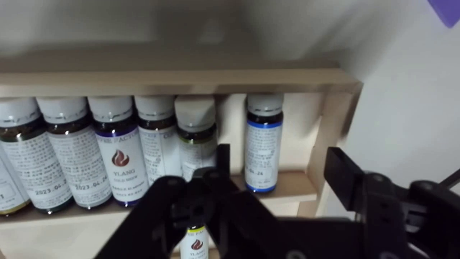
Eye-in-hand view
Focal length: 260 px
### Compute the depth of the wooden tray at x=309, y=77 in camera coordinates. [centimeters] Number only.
15.1

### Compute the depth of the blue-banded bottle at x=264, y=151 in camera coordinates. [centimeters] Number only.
16.6

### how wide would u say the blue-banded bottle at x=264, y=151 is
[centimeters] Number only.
2.3

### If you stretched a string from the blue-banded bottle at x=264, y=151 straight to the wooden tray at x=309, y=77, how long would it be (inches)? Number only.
2.0

